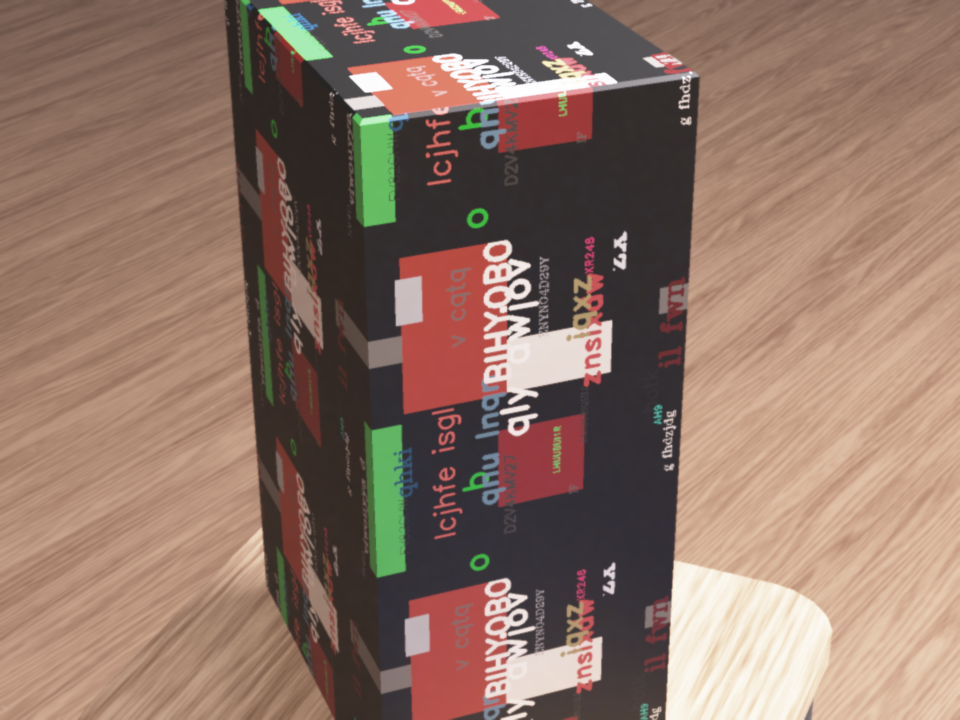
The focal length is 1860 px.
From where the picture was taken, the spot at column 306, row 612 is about 0.43 m away.
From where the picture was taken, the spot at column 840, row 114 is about 1.40 m away.
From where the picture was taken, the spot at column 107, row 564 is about 0.88 m away.
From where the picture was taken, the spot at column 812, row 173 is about 1.29 m away.
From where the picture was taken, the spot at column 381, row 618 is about 0.37 m away.
